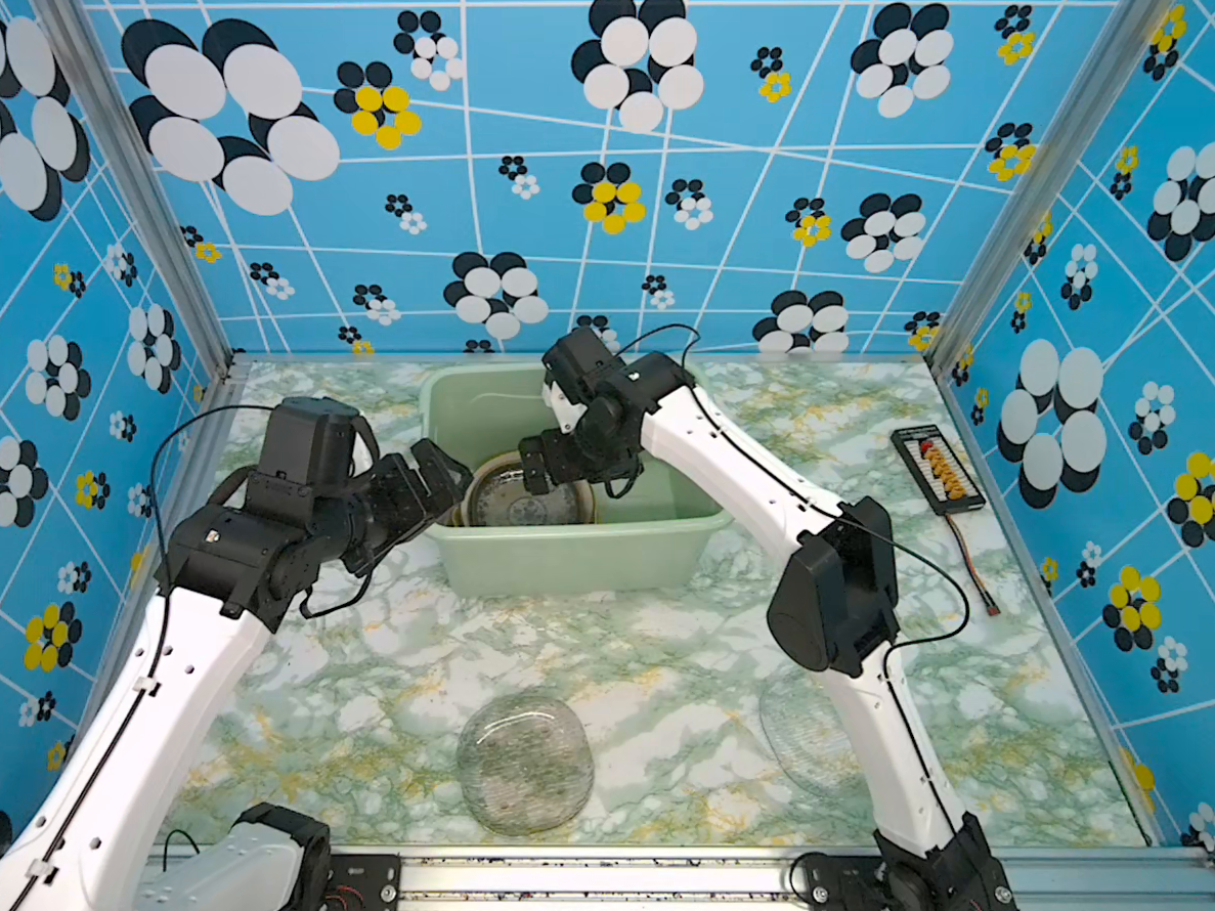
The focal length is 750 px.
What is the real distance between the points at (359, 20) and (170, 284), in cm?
48.8
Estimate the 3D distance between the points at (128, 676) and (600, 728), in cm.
56.0
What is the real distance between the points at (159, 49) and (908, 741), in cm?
106.2
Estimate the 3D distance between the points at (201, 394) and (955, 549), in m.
1.149
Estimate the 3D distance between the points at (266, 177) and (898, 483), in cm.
97.7
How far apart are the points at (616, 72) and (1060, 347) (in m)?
0.679
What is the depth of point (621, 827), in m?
0.795
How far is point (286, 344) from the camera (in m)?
1.256
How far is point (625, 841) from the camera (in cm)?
79.0
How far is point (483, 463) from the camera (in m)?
1.025
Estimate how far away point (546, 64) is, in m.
0.917
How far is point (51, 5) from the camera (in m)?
0.815
